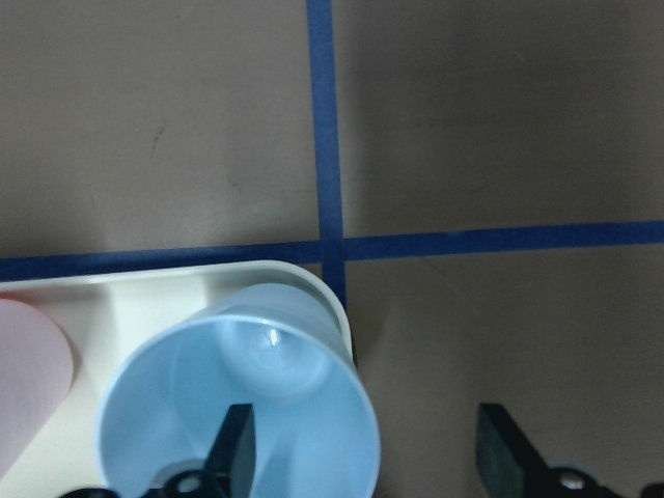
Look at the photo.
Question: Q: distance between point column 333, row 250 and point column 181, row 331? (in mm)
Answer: Approx. 69 millimetres.

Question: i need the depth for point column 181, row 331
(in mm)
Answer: Approx. 177 millimetres.

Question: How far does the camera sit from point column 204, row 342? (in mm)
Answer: Approx. 197 millimetres.

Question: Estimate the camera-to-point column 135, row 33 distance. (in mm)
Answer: Approx. 189 millimetres.

